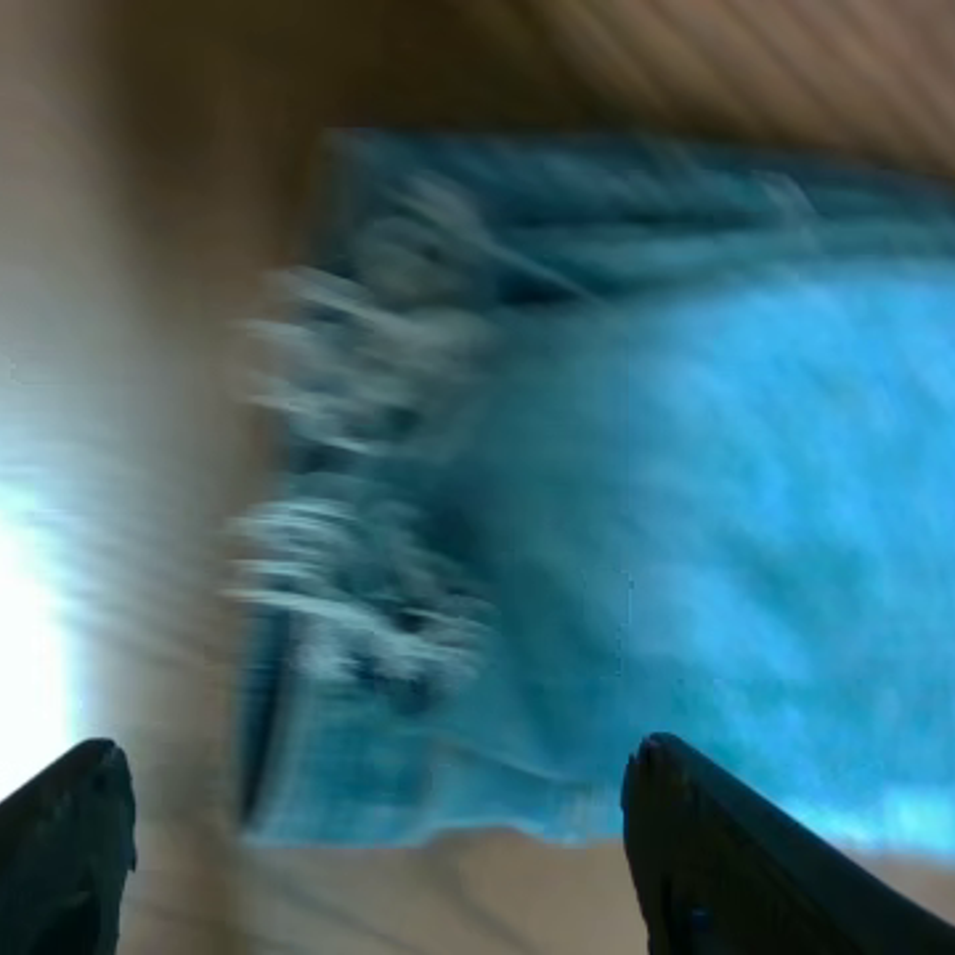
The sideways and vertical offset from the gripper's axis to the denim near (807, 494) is 135 millimetres to the right and 52 millimetres down.
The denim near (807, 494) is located 224 millimetres from the end effector's fingertips.
